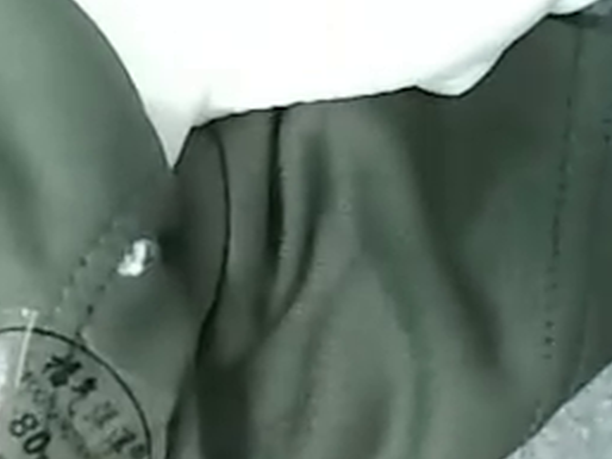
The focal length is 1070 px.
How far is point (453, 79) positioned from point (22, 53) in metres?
0.068

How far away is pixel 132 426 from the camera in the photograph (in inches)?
5.70

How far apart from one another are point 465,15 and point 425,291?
0.139 ft

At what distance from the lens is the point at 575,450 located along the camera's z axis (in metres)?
0.182

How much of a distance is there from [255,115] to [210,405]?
0.046 m

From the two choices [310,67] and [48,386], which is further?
[310,67]

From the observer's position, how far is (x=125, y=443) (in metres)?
0.145

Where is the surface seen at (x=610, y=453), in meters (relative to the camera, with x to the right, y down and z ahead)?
(0.052, 0.038, 0.181)

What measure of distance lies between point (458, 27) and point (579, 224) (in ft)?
0.116

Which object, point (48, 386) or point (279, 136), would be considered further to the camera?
point (279, 136)

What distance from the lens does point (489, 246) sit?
0.558 ft

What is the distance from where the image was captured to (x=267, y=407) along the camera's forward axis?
176mm

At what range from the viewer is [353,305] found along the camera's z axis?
6.82 inches

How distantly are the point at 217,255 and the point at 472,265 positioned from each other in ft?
0.133

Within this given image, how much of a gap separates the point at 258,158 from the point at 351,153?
0.015m

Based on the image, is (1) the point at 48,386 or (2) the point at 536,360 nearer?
(1) the point at 48,386

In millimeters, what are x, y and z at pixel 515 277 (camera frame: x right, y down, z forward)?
(33, 7, 168)

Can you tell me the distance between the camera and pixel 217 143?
0.544 feet

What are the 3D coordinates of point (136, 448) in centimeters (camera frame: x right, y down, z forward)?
(-2.3, 3.0, 14.6)

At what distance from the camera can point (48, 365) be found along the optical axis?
5.46 inches

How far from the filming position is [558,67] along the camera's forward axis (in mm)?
170
